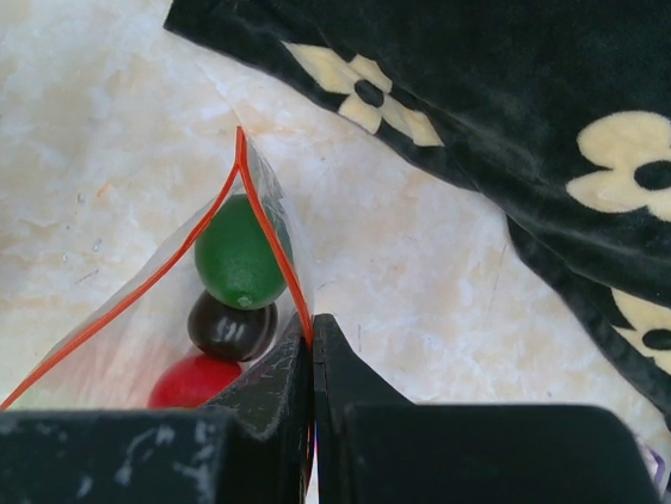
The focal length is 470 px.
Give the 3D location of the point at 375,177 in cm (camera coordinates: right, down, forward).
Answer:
(3.5, -6.6, 41.6)

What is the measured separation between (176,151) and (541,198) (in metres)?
0.289

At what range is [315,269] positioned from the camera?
0.401 metres

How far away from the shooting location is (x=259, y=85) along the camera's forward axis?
15.42 inches

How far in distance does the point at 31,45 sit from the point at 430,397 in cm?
43.7

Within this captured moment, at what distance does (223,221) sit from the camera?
0.905 ft

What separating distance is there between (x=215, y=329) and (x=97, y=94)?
21.2cm

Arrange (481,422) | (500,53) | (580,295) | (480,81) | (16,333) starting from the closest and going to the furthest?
(481,422), (500,53), (480,81), (16,333), (580,295)

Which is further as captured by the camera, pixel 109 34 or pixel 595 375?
pixel 595 375

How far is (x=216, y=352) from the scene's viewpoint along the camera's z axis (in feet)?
1.027

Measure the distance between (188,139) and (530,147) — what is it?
10.25 inches

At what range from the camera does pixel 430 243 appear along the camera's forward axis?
0.428 meters

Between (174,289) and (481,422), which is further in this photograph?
(174,289)

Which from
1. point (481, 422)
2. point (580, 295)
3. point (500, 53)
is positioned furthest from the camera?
point (580, 295)

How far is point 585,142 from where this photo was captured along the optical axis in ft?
0.973

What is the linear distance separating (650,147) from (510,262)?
18.4 cm

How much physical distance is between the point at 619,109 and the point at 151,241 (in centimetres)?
33.5

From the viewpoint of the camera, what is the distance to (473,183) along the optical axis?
0.407m

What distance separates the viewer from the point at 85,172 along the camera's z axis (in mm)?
357

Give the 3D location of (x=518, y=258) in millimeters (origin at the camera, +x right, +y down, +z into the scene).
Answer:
(175, 6, 451)

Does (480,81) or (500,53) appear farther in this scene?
(480,81)

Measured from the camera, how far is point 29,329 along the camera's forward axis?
0.345m

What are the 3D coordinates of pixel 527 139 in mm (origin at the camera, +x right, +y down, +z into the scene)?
(130, -77, 320)
